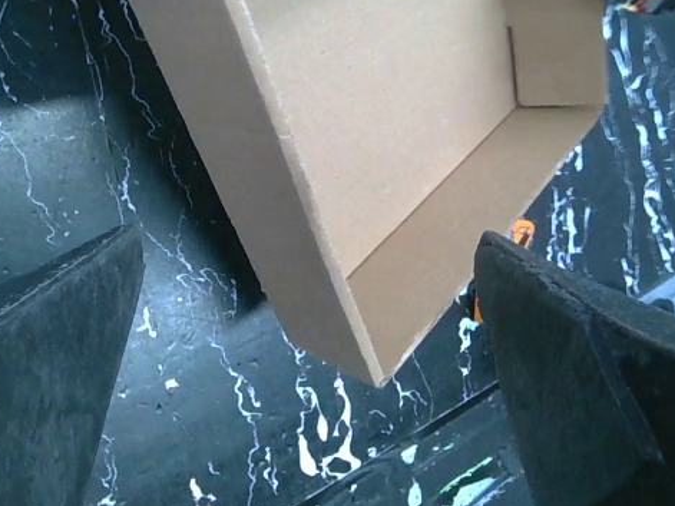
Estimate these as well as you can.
[request] If I wanted my jaws lined up with the small cardboard box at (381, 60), how far would I slide sideways, in centimetres?
[reply] Right by 3.9 centimeters
[request] Forward gap along the gripper's pointing direction between gripper tips and the small cardboard box, in centimetres?
[reply] ~16.3 centimeters
